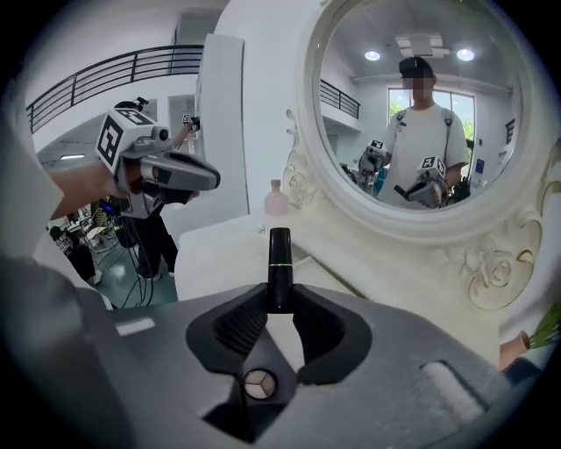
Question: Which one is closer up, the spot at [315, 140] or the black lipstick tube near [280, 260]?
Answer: The black lipstick tube near [280, 260]

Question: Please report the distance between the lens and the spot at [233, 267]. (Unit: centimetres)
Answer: 34.0 cm

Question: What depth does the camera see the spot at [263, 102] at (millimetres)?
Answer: 480 mm

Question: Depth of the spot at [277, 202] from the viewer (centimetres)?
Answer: 40.7 cm

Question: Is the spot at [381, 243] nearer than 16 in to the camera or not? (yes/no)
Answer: Yes

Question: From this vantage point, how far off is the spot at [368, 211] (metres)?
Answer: 0.240 m

